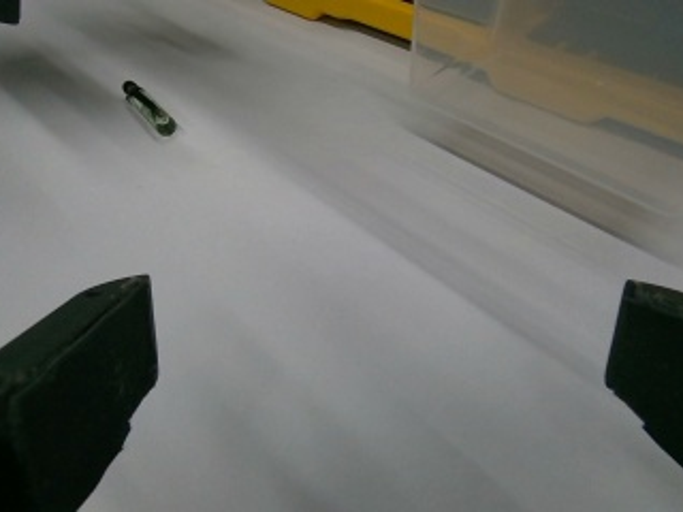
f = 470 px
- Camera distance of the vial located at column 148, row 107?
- The z-distance from the camera to the vial located at column 148, row 107 is 23.7 cm.
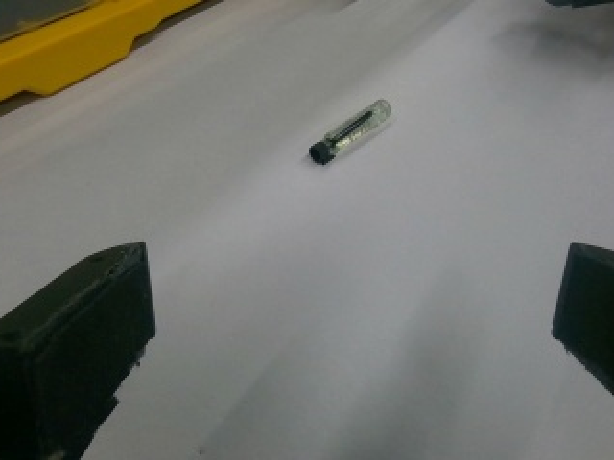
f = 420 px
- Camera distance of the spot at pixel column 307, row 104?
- The z-distance from the camera to the spot at pixel column 307, row 104 is 22.1 cm.
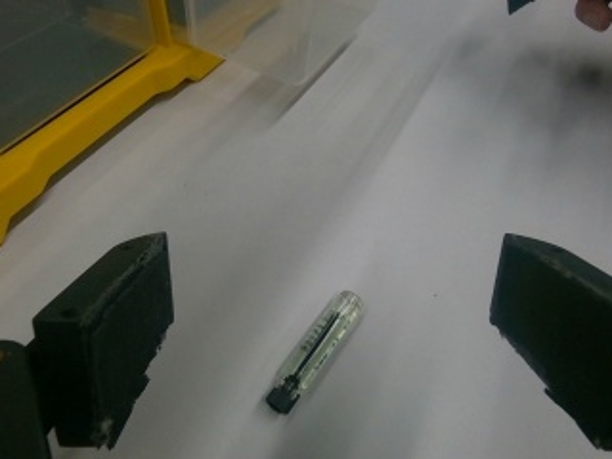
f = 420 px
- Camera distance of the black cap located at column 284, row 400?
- The z-distance from the camera to the black cap located at column 284, row 400 is 13.8 cm.
